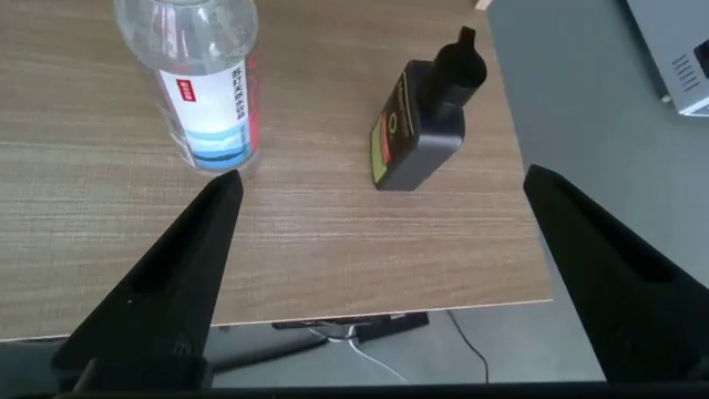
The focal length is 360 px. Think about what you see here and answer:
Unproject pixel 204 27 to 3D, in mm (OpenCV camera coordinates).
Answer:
(-58, -67, 140)

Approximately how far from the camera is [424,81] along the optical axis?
0.782 feet

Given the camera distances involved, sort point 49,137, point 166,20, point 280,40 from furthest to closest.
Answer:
point 280,40 → point 49,137 → point 166,20

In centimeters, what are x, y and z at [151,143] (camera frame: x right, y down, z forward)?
(-16.1, -4.3, 28.6)

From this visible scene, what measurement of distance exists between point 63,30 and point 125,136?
10.8 centimetres

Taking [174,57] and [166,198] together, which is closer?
[174,57]

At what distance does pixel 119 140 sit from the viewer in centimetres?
28.1

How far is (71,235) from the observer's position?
0.253 m

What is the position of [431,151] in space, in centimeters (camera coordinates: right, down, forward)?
(5.6, -3.3, 25.6)

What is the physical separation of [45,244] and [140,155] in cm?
8.7

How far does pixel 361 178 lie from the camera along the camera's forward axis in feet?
1.076

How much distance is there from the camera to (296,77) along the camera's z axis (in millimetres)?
340

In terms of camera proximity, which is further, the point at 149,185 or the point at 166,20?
the point at 149,185

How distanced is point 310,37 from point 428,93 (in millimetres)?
178

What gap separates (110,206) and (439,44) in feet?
1.165

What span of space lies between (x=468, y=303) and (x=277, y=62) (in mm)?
280

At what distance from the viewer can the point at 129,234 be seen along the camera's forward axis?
0.863ft

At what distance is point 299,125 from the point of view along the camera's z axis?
32.6cm

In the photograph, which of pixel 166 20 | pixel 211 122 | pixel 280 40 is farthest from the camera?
pixel 280 40

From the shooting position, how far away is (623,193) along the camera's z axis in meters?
1.533

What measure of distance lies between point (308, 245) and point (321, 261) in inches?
0.66

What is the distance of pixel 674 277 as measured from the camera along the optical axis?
7.5 cm

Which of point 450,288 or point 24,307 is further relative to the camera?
point 450,288
